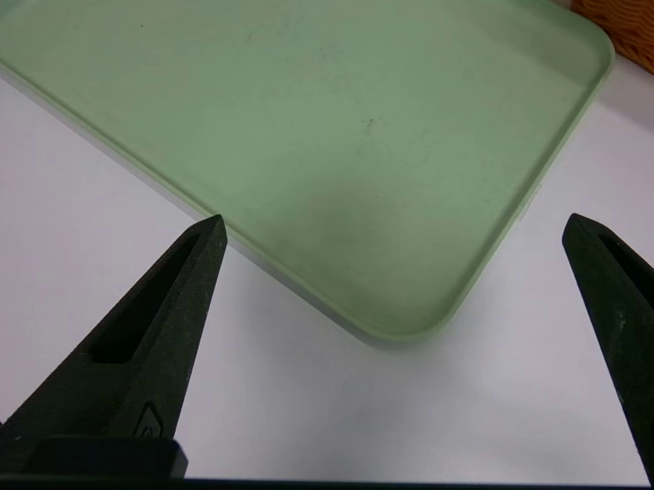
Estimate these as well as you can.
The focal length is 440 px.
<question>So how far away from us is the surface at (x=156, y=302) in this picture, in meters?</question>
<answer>0.090 m</answer>
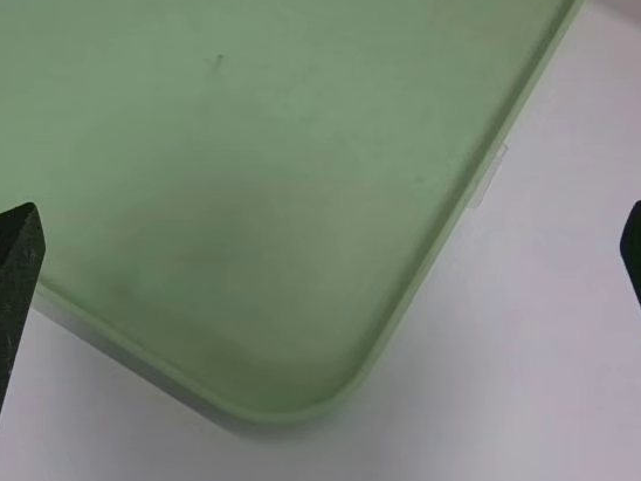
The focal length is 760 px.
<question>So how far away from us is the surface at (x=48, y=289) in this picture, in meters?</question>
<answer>0.245 m</answer>
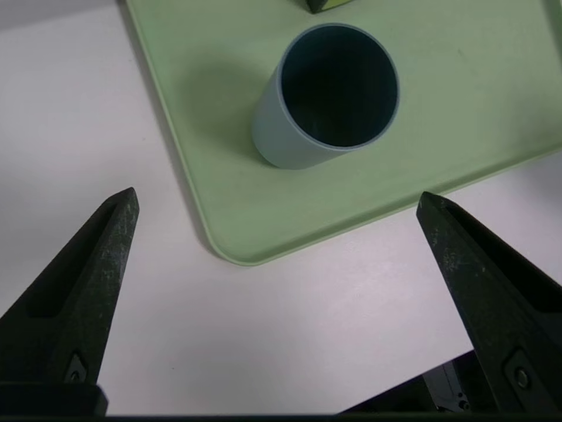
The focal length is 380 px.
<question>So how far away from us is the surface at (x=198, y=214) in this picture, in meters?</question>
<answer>0.289 m</answer>
